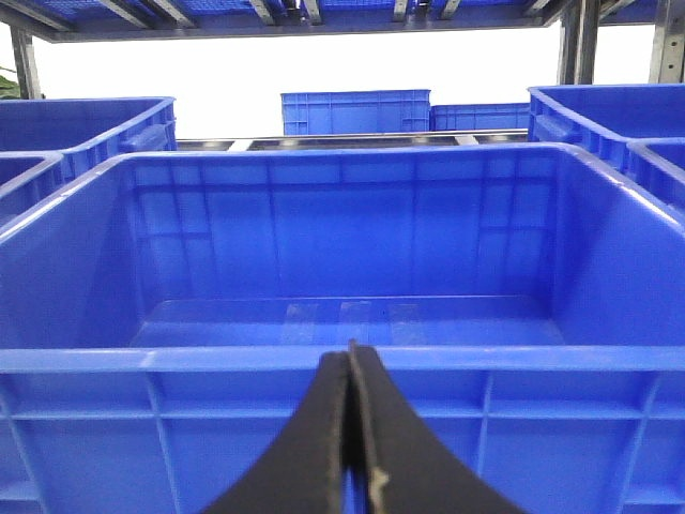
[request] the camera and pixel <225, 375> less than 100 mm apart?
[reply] no
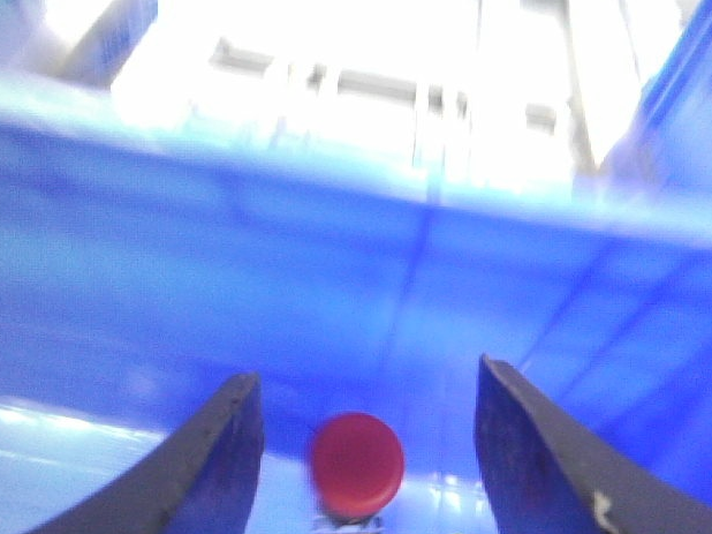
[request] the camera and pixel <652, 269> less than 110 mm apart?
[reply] no
